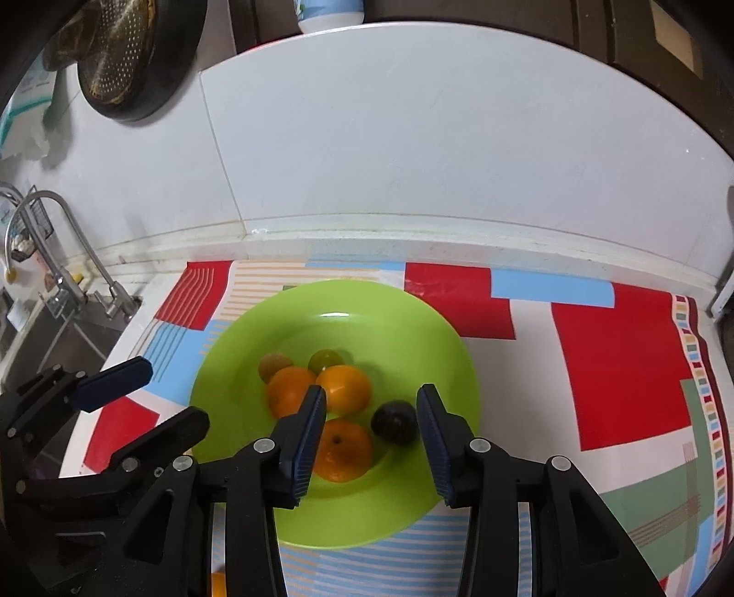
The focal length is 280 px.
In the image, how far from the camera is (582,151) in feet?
0.539

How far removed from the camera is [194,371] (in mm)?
228

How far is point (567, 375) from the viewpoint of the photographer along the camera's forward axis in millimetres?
193

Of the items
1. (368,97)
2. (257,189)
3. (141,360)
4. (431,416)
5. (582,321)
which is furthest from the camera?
(257,189)

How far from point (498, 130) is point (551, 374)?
20.6 cm

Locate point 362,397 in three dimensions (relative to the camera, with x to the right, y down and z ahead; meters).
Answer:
(-0.005, 0.052, 0.177)

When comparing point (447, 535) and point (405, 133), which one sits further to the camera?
point (405, 133)

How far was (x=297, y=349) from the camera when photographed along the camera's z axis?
0.230 m

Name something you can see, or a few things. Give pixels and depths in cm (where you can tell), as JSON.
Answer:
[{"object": "brown kiwi", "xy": [271, 364], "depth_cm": 19.8}, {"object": "dark fruit", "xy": [394, 422], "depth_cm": 16.1}, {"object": "green plate", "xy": [440, 348], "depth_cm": 20.6}, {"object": "green fruit", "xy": [325, 361], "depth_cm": 19.4}, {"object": "tap", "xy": [72, 289]}]

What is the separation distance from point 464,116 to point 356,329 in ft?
0.656

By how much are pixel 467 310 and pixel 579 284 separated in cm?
13.8

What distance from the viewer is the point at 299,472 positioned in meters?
0.069

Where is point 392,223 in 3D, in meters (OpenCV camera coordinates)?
(0.020, -0.090, 0.267)

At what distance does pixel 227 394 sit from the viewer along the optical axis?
7.83 inches

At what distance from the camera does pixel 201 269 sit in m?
0.311

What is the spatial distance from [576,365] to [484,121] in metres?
0.219

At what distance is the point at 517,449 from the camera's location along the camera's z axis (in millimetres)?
163

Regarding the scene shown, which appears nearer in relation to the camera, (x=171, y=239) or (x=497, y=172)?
(x=497, y=172)
